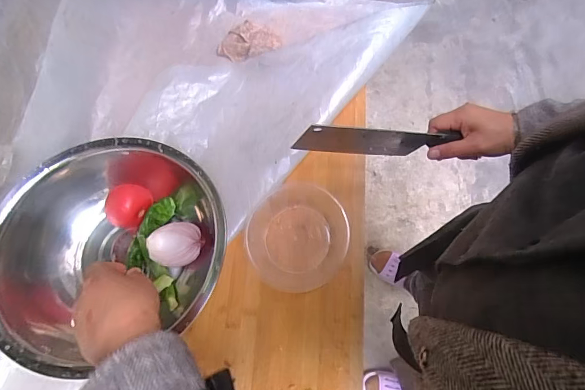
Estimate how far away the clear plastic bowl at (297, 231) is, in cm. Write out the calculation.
Endpoints: (297, 182), (297, 293)
Physical size ≈ 16.0 cm
Apparent size = 293 - 182 = 111 px
Focal length ≈ 370 px
Depth = focal length * physical size / apparent size = 370 * 16.0 / 111 = 53.3 cm
